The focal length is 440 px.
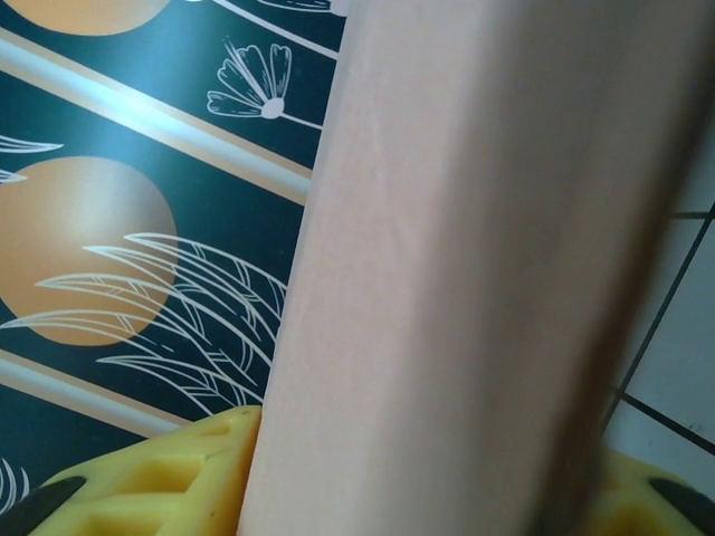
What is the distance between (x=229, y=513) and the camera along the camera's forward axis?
0.206 ft

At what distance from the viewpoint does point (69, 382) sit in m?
0.54

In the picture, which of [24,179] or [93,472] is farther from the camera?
[24,179]

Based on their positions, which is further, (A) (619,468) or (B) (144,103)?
(B) (144,103)

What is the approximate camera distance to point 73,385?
544 mm

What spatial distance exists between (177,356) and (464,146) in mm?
560

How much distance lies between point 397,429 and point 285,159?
50.2cm

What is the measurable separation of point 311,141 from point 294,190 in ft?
0.20

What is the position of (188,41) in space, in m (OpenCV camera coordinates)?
(-0.192, -0.262, 0.503)

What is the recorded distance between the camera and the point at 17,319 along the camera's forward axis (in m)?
0.53

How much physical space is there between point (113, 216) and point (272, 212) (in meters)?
0.19

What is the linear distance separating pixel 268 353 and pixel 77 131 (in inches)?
13.53

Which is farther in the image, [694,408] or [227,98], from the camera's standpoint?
[227,98]

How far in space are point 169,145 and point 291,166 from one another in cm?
14.4

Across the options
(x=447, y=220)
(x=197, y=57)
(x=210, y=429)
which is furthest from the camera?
(x=197, y=57)

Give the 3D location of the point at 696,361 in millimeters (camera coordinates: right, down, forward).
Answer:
(150, 40, 192)

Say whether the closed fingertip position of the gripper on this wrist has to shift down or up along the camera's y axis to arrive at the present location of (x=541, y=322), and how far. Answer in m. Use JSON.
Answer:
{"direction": "up", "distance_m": 0.028}

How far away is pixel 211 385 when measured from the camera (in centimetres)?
55.5

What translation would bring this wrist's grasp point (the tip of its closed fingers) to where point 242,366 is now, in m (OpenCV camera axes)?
(-0.143, 0.087, 0.461)

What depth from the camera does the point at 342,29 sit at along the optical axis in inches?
20.23

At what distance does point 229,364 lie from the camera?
21.78 inches

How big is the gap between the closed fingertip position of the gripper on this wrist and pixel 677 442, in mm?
168

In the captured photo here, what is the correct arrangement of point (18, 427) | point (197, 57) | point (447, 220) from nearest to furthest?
point (447, 220), point (197, 57), point (18, 427)

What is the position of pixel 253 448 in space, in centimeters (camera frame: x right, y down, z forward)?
(-1.7, 3.0, 7.5)

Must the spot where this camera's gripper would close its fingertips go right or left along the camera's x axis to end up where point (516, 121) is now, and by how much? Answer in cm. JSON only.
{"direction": "right", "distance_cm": 1.8}

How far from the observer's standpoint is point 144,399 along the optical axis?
55.2 centimetres

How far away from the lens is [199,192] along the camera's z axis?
525 millimetres
